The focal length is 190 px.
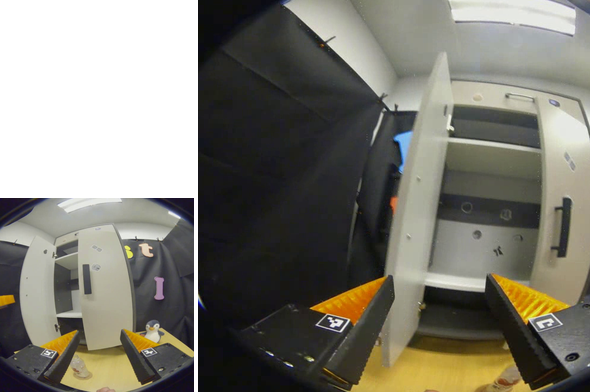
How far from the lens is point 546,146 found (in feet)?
1.081

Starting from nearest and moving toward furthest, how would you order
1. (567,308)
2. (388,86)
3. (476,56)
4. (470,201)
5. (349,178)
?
(567,308) → (470,201) → (349,178) → (476,56) → (388,86)

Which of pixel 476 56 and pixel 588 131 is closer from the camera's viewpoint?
pixel 588 131

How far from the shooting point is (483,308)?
549mm

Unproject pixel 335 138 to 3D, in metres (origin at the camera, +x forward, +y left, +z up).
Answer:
(0.932, 0.320, 0.330)

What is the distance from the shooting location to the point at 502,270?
22.30 inches

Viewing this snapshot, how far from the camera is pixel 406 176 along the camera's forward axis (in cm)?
23.1

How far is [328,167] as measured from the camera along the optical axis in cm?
91.6

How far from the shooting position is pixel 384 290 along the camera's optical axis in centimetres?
12.6

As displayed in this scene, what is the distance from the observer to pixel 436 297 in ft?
2.035

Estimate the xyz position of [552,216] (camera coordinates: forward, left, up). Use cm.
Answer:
(30.0, -33.2, -5.4)

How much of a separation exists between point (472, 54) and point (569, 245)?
234.5 centimetres

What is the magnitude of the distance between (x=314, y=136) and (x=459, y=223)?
0.769 metres

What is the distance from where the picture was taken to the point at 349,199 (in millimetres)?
1081

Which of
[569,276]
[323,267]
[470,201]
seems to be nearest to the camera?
[569,276]

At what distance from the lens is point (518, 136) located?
0.553m

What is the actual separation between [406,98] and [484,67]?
3.535ft

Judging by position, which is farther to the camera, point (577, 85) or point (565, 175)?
point (577, 85)

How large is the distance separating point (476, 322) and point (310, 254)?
771 millimetres

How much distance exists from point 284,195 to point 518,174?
923 mm

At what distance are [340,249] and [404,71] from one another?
251.0 cm

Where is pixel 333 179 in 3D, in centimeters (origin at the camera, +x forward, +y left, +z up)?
(95.8, 31.7, 9.1)

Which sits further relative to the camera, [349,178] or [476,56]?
[476,56]
